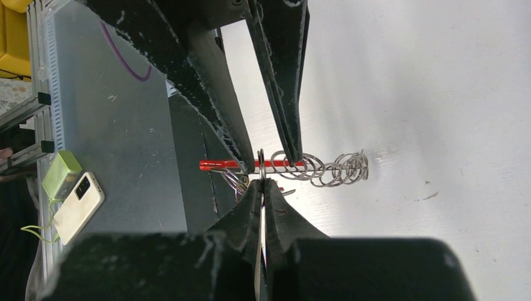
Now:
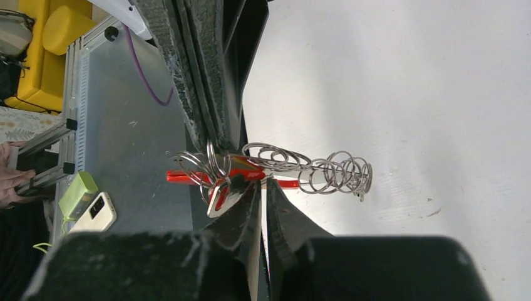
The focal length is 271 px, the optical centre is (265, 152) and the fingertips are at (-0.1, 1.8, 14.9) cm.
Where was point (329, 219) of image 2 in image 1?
[324, 201]
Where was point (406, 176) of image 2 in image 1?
[404, 158]
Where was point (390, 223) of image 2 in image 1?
[386, 206]
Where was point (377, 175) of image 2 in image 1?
[375, 156]
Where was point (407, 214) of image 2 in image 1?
[403, 197]
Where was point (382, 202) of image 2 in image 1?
[379, 184]
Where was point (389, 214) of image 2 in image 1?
[386, 197]
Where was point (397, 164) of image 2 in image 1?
[396, 145]
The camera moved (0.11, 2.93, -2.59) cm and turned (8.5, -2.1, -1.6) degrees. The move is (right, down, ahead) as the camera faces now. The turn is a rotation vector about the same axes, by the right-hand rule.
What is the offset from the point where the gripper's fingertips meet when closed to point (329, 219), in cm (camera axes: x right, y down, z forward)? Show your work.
Same point in image 1: (324, 201)
Lens distortion: small
Corrected for the turn = (324, 201) rotated by (-8.5, 2.1, 1.6) degrees = (335, 247)
Disparity in y = 247 - 219 = 28 px
Pixels from centre = 247 - 152 = 95 px
Depth = (focal length * move down - pixels from centre * move ahead) / disparity = (271 * 2.93 - 95 * (-2.59)) / 28 = (794.03 - (-246.05)) / 28 = 1040.08 / 28 = 37.1 cm
Right of the camera = (x - centre x) * depth / focal length = (329 - 265) * 37.1 / 271 = 8.8 cm
Down from the camera = (y - centre y) * depth / focal length = (219 - 152) * 37.1 / 271 = 9.2 cm
From the fingertips = (right, down, depth) - fingertips = (8.8, 9.2, 37.1) - (-0.1, 1.8, 14.9) = (8.9, 7.4, 22.2) cm
Is that point where the fingertips would close? no
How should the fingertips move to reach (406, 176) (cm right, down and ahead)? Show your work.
Same point in image 1: (404, 158)
Lens distortion: small
Corrected for the turn = (404, 158) rotated by (-8.5, 2.1, 1.6) degrees = (418, 203)
Disparity in y = 203 - 176 = 27 px
Pixels from centre = 203 - 152 = 51 px
Depth = (focal length * move down - pixels from centre * move ahead) / disparity = (271 * 2.93 - 51 * (-2.59)) / 27 = (794.03 - (-132.09)) / 27 = 926.12 / 27 = 34.3 cm
Right of the camera = (x - centre x) * depth / focal length = (406 - 265) * 34.3 / 271 = 17.8 cm
Down from the camera = (y - centre y) * depth / focal length = (176 - 152) * 34.3 / 271 = 3.0 cm
From the fingertips = (right, down, depth) - fingertips = (17.8, 3.0, 34.3) - (-0.1, 1.8, 14.9) = (17.9, 1.2, 19.4) cm
Is that point where the fingertips would close? no
